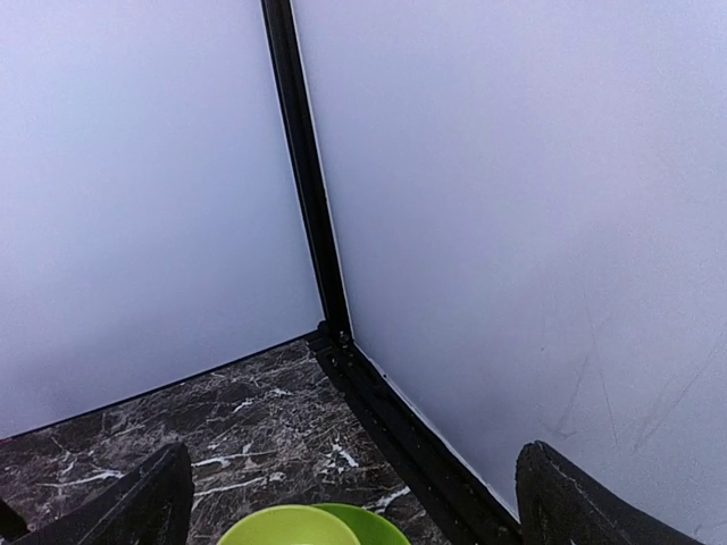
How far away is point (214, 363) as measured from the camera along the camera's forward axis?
547mm

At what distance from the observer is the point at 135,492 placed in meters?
0.066

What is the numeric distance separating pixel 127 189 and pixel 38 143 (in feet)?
0.455

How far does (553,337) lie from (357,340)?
0.398 meters

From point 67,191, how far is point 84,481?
0.354 meters

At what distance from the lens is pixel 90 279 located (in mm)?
432

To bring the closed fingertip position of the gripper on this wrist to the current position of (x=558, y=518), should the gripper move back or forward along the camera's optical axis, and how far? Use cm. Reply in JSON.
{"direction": "back", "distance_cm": 2.2}

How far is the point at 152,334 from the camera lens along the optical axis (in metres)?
0.493

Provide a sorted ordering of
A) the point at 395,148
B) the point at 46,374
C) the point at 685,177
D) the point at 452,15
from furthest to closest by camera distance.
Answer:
the point at 46,374 > the point at 395,148 > the point at 452,15 > the point at 685,177

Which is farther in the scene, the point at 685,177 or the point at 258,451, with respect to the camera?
the point at 258,451

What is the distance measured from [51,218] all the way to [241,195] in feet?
0.847

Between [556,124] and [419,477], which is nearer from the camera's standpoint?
[556,124]

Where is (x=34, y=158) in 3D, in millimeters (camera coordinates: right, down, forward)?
(-392, -142, 353)

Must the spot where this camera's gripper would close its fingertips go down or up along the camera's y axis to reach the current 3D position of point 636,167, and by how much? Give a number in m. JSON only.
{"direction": "up", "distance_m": 0.098}

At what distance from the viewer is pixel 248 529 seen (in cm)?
24.5

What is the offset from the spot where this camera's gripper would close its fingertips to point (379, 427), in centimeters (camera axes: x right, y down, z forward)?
(3.0, 12.1, 32.0)

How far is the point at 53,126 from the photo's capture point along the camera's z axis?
35.4cm

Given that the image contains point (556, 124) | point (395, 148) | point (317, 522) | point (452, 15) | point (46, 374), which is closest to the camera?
point (556, 124)

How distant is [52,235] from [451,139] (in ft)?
1.556

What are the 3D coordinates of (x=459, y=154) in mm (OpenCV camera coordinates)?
(71, -80, 247)

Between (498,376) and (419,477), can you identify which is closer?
(498,376)

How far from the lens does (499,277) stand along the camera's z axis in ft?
0.821

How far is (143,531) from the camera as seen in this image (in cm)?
6.7

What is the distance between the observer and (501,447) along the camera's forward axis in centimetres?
30.1

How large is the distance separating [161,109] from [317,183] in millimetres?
227

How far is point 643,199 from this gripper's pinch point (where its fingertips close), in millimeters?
158

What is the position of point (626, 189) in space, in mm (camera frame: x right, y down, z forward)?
(123, -38, 143)
